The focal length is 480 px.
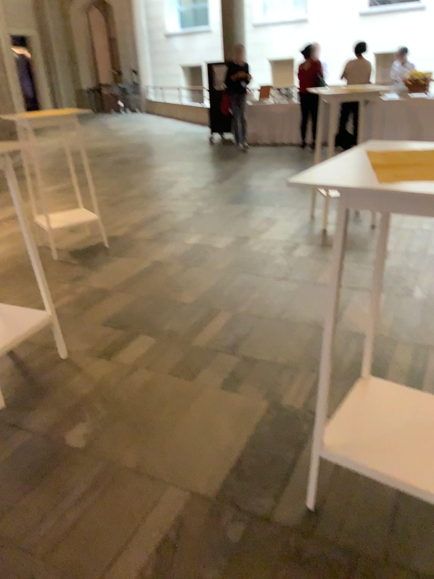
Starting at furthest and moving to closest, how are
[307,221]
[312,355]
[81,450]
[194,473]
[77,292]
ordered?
[307,221], [77,292], [312,355], [81,450], [194,473]

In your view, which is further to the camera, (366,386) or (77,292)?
(77,292)

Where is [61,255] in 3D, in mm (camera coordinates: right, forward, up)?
(-1396, 4281, 287)

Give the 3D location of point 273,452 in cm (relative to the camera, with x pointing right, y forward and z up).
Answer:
(23, 199, -68)

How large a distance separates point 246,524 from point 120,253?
2.98 metres

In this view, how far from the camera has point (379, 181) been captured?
1.23m

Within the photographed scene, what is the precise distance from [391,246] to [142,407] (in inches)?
102

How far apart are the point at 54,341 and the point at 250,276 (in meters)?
1.50

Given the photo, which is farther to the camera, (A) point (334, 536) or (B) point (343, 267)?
(B) point (343, 267)

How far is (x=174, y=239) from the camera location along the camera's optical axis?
4508 mm

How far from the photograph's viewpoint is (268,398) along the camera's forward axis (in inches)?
90.8

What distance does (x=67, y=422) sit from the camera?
7.32 ft

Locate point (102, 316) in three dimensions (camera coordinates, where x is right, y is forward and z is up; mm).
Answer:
(-769, 3186, -191)

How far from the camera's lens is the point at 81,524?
173 cm

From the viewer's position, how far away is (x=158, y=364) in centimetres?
264

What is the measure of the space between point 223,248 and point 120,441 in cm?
238

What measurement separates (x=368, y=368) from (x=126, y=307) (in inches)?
68.9

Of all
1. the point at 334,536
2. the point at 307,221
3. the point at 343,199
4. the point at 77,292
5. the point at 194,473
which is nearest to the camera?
the point at 343,199

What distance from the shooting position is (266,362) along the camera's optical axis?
258 centimetres

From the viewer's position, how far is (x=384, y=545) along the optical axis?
5.21 feet

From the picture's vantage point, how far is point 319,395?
7.34ft

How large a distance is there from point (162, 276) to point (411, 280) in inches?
72.2

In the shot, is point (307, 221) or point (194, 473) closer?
point (194, 473)
